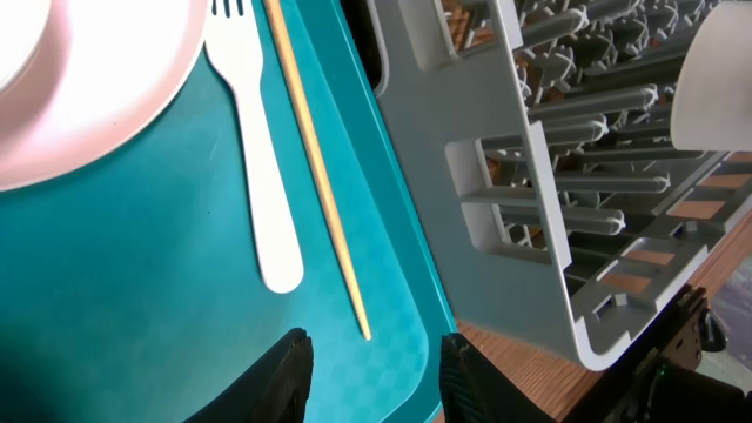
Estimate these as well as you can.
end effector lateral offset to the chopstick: 0.044m left
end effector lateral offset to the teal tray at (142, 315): 0.107m left
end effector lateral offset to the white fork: 0.067m left
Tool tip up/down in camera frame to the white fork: up
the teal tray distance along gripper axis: 0.064m
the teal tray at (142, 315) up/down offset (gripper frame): 0.047m down
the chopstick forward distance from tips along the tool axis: 0.136m
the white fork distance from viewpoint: 0.177m
